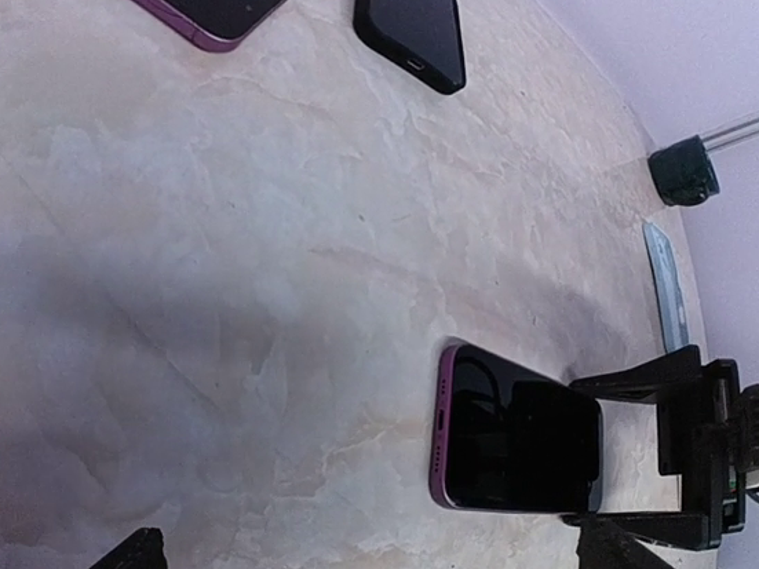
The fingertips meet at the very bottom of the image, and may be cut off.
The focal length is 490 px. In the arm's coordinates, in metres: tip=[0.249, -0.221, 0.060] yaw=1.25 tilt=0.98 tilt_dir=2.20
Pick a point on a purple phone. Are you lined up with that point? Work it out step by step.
Purple phone: at (214, 15)
Where the gripper would land, going straight down: (252, 527)
Error right in the image ≈ -0.036 m
Error up in the image ≈ 0.174 m
Image right, in the arm's axes = (cos(yaw), sin(yaw)) = (cos(1.25), sin(1.25)) = (0.315, 0.949)
Image up, in the arm's axes = (-sin(yaw), cos(yaw)) = (-0.949, 0.315)
Move = error right × image right + error up × image up = -0.036 × (0.315, 0.949) + 0.174 × (-0.949, 0.315) = (-0.176, 0.021) m
Goal = tip + move = (0.249, -0.221) + (-0.176, 0.021) = (0.073, -0.200) m
Distance to move = √((-0.176)² + 0.021²) = 0.177 m
Lined up (within 0.02 m)? 0.177 ≥ 0.02, so no
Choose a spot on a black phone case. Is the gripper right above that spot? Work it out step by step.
Black phone case: at (367, 26)
Where the gripper would land, going straight down: (252, 527)
Error right in the image ≈ 0.041 m
Error up in the image ≈ 0.221 m
Image right, in the arm's axes = (cos(yaw), sin(yaw)) = (cos(1.25), sin(1.25)) = (0.315, 0.949)
Image up, in the arm's axes = (-sin(yaw), cos(yaw)) = (-0.949, 0.315)
Move = error right × image right + error up × image up = 0.041 × (0.315, 0.949) + 0.221 × (-0.949, 0.315) = (-0.197, 0.109) m
Goal = tip + move = (0.249, -0.221) + (-0.197, 0.109) = (0.052, -0.112) m
Distance to move = √((-0.197)² + 0.109²) = 0.225 m
Lined up (within 0.02 m)? 0.225 ≥ 0.02, so no
